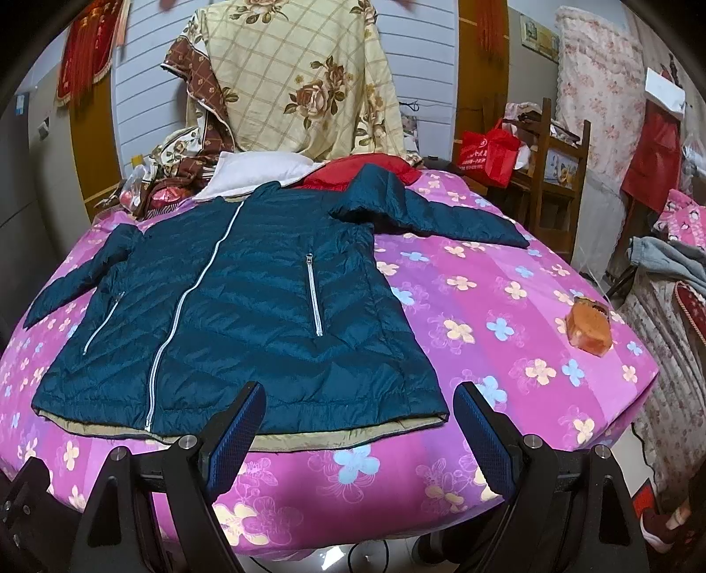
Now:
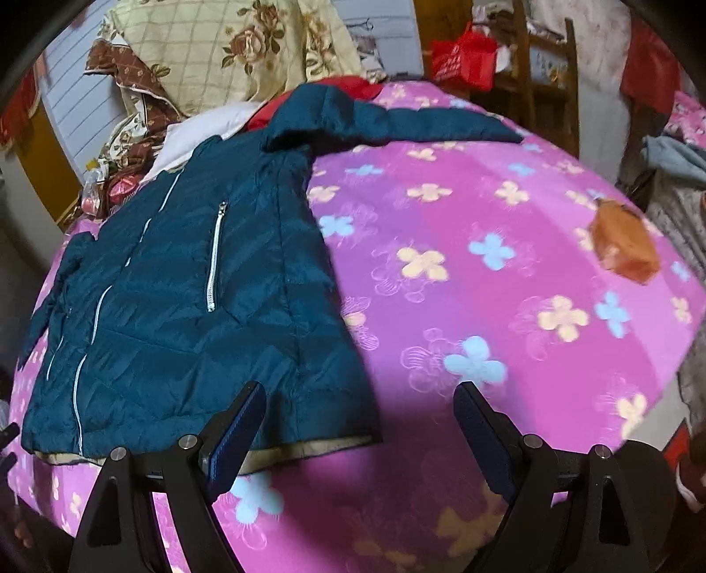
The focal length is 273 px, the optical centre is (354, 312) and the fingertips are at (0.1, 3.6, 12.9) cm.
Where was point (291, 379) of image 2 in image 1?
[400, 383]
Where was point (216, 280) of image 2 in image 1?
[320, 314]
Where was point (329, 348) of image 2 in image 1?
[423, 368]
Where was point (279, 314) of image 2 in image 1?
[382, 347]
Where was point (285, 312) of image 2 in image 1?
[385, 346]
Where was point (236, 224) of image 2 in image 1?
[329, 276]
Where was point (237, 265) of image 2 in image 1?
[339, 308]
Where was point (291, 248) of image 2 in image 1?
[382, 306]
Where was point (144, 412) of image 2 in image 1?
[268, 398]
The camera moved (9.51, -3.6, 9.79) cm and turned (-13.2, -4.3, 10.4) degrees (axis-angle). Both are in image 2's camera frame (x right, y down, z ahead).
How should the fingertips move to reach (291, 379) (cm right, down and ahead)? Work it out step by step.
In image 1: (400, 383)
Lens distortion: small
With the camera's turn undone = (400, 383) rotated by (13.2, 4.3, -10.4) degrees = (426, 308)
Shift in x = 426 - 291 = 135 px
Pixels from centre = 426 - 354 = 72 px
Depth = (focal length * move right - pixels from centre * move ahead) / shift = (273 * 9.51 - 72 * 9.79) / 135 = (2596.23 - 704.88) / 135 = 1891.35 / 135 = 14.0 cm
Right of the camera ≈ -3.4 cm
Down from the camera ≈ 3.6 cm
From the fingertips = (right, down, depth) - fingertips = (-3.4, 3.6, 14.0) - (0.1, 3.6, 12.9) = (-3.5, 0.0, 1.1) cm
Would the fingertips close on that exact spot? maybe
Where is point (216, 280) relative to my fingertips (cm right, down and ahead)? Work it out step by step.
In image 1: (320, 314)
Lens distortion: too large to triangulate
Depth by eye ≈ 20.4 cm
Right of the camera ≈ -11.4 cm
Down from the camera ≈ -2.7 cm
From the fingertips = (right, down, depth) - fingertips = (-11.4, -2.7, 20.4) - (0.1, 3.6, 12.9) = (-11.5, -6.3, 7.5) cm
Would the fingertips close on that exact spot? no
